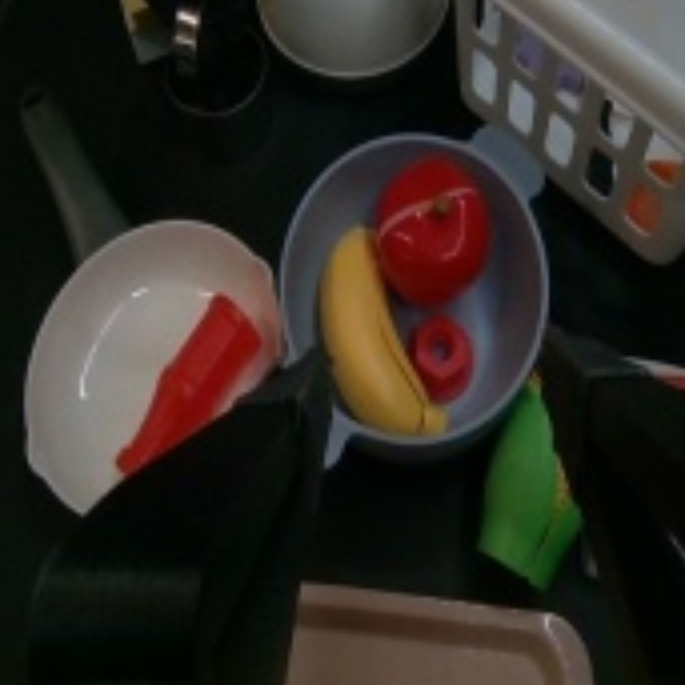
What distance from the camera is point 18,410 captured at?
1.105 feet

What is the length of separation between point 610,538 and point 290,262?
0.641ft

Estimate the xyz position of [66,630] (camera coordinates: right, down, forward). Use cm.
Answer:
(-3.1, 2.4, 7.5)

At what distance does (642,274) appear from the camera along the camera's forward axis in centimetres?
33.3

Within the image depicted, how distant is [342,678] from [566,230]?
21.2 centimetres

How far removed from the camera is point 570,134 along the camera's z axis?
34.1 cm

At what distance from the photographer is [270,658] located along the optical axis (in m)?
0.11

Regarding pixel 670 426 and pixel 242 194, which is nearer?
pixel 670 426

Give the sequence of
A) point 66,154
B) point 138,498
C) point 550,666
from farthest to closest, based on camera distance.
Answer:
point 66,154
point 550,666
point 138,498

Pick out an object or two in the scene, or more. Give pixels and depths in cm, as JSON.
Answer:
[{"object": "white pan", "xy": [118, 342], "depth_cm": 33.1}, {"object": "grey bowl", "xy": [498, 342], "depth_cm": 29.7}]

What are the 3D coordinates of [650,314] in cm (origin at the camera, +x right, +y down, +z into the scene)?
(16.6, -1.1, 32.4)

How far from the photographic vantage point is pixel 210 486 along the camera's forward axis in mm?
91

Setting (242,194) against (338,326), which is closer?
(338,326)

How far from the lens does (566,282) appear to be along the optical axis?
0.33 metres

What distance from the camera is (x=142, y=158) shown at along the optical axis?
39.2 cm

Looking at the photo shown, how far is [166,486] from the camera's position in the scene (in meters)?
0.09

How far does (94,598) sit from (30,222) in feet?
1.15

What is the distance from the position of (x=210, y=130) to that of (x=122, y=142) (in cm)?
6.6
